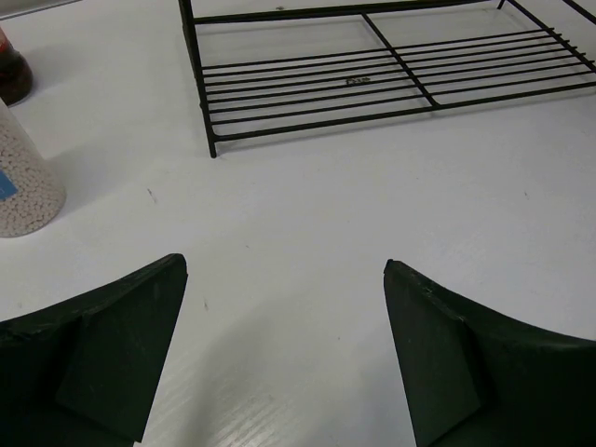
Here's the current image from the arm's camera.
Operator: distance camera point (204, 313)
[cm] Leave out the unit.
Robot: 23.4
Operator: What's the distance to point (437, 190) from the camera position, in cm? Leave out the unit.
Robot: 30.7
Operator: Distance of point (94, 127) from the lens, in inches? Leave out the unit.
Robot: 12.7
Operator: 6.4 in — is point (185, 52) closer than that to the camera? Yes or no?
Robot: No
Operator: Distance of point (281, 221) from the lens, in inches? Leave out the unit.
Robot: 11.0
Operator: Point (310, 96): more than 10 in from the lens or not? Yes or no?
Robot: Yes
